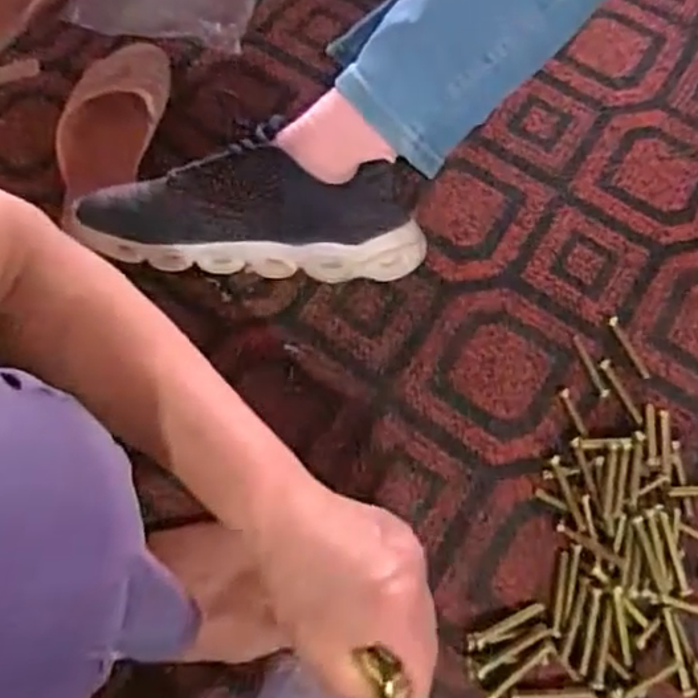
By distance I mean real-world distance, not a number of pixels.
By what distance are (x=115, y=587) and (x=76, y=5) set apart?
65.2 cm

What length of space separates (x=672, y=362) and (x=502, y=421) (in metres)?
0.143

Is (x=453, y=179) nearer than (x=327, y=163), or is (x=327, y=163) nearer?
(x=327, y=163)

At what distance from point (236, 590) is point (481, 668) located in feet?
0.546

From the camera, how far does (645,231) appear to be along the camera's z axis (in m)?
0.596

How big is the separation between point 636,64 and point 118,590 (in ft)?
2.073

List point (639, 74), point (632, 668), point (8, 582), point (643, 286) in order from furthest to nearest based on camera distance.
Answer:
point (639, 74), point (643, 286), point (632, 668), point (8, 582)

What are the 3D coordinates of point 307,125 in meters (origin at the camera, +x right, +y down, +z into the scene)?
(-0.028, -0.168, 0.534)

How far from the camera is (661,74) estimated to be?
25.26 inches

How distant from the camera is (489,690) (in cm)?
50.7

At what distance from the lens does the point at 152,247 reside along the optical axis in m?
0.557

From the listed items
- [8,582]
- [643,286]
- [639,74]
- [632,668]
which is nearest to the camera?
[8,582]

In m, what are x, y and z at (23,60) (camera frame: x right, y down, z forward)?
(-0.305, -0.281, 0.721)

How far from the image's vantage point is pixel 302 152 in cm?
53.6

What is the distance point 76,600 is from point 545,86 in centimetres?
58.6

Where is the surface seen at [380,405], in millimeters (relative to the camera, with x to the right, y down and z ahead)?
(28, 38, 579)

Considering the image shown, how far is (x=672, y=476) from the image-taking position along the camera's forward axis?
525 mm

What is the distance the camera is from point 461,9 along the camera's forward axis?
0.518 m

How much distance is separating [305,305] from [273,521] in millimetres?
281

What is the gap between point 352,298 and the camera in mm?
614

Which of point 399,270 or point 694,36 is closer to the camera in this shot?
point 399,270

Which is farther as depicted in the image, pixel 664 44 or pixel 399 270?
pixel 664 44

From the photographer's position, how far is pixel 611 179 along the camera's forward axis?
61.5cm
